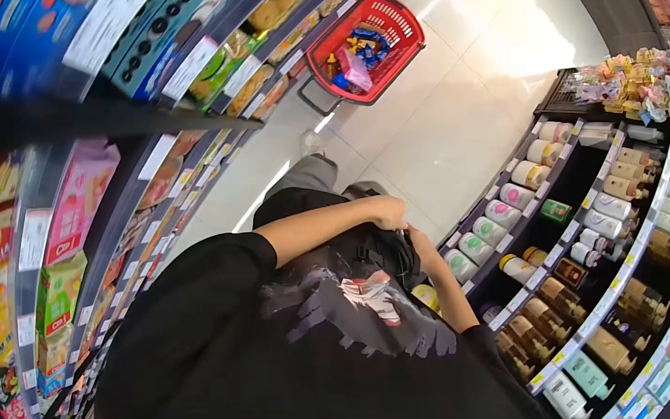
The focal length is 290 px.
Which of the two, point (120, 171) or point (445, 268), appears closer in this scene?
point (120, 171)

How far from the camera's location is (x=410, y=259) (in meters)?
0.521

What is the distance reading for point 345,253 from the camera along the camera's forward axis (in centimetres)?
47.0

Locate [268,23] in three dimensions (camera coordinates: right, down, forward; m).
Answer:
(-0.131, -0.377, 0.491)

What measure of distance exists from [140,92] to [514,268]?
4.290 ft

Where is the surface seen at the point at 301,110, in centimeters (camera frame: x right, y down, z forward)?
(-17.6, -52.0, 146.6)

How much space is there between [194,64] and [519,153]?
1.614 m

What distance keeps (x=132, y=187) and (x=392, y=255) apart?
0.496 metres

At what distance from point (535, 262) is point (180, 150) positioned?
1375mm

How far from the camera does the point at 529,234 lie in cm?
108.5

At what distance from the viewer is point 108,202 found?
1.420ft

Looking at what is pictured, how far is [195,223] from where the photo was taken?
1409 mm

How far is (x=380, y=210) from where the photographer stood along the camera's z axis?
0.501m

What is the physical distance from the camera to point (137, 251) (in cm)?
72.9

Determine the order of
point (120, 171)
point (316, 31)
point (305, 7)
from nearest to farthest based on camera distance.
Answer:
point (120, 171) < point (305, 7) < point (316, 31)

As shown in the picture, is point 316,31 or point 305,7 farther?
point 316,31

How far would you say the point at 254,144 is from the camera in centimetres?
141.9

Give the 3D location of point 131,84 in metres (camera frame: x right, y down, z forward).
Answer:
(-0.243, -0.150, 0.263)

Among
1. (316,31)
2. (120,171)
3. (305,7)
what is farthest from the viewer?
(316,31)

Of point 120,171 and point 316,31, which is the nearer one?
point 120,171

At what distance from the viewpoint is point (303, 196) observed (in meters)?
0.585

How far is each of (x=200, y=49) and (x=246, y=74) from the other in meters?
0.251

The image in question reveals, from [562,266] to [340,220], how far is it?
0.937 m
